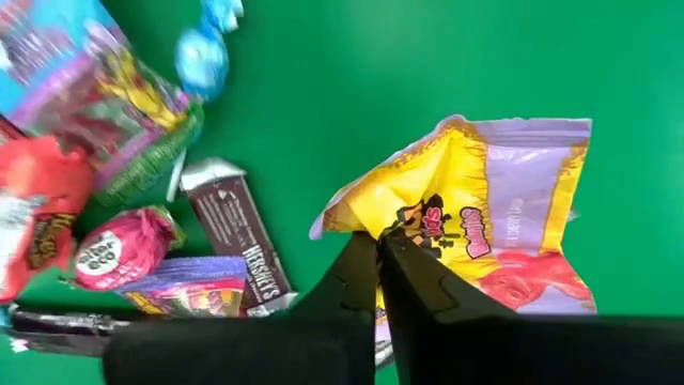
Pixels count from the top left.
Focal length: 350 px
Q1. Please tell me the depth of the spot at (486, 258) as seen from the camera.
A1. Around 11.2 cm.

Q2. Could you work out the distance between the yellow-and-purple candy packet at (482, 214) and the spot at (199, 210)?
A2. About 12.0 cm apart.

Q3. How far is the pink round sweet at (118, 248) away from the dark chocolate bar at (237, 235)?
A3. That's roughly 4.9 cm.

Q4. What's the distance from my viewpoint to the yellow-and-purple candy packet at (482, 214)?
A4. 10.9 cm, roughly.

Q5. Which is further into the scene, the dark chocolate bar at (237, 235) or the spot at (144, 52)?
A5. That's the dark chocolate bar at (237, 235).

